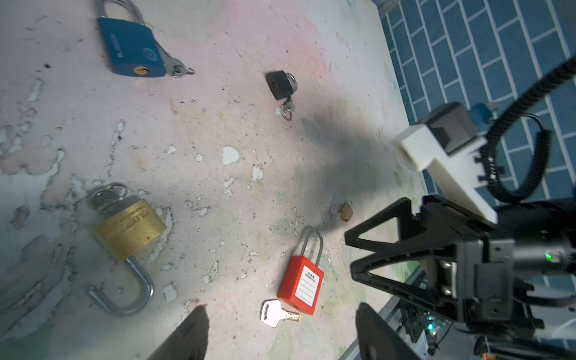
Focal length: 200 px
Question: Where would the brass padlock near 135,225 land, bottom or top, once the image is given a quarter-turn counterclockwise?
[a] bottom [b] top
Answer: [a]

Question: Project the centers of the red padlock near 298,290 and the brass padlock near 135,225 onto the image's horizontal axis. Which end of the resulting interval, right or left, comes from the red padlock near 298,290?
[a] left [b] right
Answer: [b]

